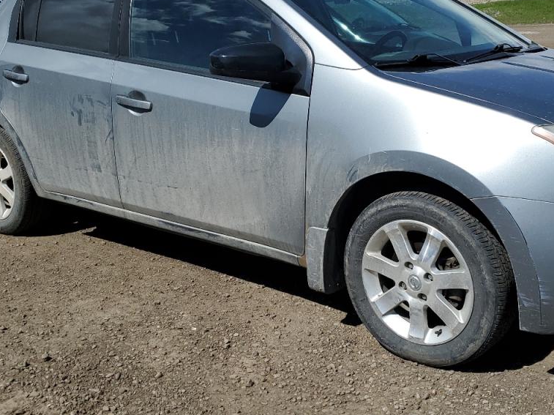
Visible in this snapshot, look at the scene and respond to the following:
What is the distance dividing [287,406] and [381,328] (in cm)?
57

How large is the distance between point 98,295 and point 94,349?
69 centimetres

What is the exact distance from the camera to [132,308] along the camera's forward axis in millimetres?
4290

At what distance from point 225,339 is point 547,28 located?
25840 mm

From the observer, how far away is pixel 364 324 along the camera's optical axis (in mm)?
3814

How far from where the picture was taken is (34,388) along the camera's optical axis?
11.4 ft

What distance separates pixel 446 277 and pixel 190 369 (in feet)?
3.81

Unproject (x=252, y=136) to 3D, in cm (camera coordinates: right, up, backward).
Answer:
(-11, 33, -380)

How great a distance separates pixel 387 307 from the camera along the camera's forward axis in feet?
11.6

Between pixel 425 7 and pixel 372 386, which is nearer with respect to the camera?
pixel 372 386

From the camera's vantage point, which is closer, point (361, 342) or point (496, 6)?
point (361, 342)

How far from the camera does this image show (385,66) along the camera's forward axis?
11.7 feet

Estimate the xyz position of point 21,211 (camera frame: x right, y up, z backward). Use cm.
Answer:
(-157, -2, -526)

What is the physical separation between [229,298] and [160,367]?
2.61ft

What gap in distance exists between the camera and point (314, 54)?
3632 millimetres

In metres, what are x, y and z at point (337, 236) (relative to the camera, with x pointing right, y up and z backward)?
(0.27, -0.13, -3.70)

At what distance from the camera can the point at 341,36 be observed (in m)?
3.69

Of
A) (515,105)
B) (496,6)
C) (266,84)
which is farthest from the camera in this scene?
(496,6)

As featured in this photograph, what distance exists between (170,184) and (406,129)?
55.2 inches

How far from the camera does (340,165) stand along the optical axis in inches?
139

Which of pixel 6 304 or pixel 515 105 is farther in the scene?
pixel 6 304

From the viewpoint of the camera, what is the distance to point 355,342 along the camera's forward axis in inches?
150

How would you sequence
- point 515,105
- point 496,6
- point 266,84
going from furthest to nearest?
point 496,6
point 266,84
point 515,105
